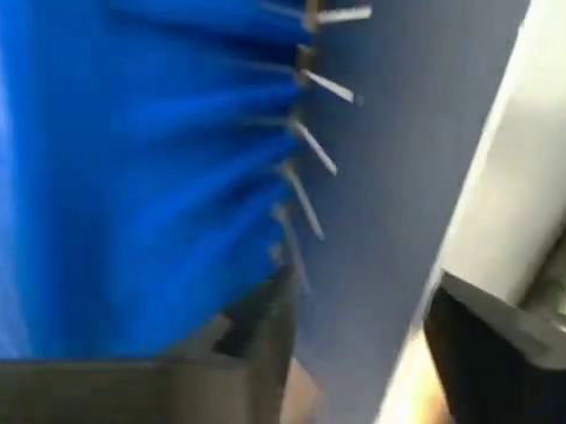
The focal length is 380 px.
1. Can you tell how far point (517,325) is from the camera?
Options: 64 mm | 125 mm
64 mm
2. How far from point (534,218) is point (540,229)? Use millimeters. A rough figure will do.
8 mm.
3. How far is point (438,366) from where the picture was taken?
Options: 9 mm | 19 mm | 41 mm | 87 mm
87 mm
4. Identify whichever of point (422,319) and point (551,28) lies farther from the camera.
Options: point (422,319) | point (551,28)
point (551,28)
